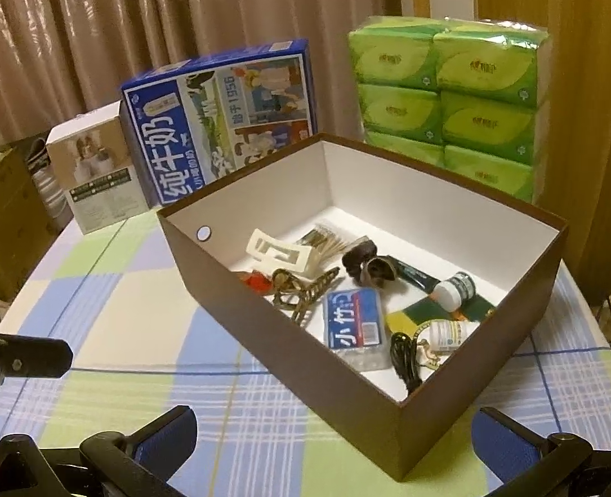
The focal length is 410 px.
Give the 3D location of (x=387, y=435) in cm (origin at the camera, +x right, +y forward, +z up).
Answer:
(5.2, 24.9, -12.0)

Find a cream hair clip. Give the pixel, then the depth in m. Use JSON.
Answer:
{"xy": [280, 255], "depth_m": 0.496}

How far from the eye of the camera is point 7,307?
106.5 cm

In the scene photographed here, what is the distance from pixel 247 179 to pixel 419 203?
0.206 m

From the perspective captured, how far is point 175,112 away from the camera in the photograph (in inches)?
23.66

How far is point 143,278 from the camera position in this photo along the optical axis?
55.6 cm

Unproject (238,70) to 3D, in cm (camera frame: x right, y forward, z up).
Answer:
(-9.7, 55.9, 25.6)

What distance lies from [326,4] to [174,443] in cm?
150.4

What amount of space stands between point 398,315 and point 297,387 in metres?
0.135

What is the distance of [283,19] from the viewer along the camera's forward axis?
134.3 cm

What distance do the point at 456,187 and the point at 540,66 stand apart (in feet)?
0.624

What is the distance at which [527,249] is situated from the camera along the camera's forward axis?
14.88 inches

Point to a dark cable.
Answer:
(404, 359)

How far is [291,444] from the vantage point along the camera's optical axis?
0.331m

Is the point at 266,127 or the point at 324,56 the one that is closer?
the point at 266,127

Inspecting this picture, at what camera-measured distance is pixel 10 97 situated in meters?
1.517

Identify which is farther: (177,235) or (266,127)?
(266,127)

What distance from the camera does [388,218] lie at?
534 mm

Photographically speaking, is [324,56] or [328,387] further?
[324,56]

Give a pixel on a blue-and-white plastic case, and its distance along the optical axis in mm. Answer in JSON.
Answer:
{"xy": [356, 325], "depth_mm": 384}
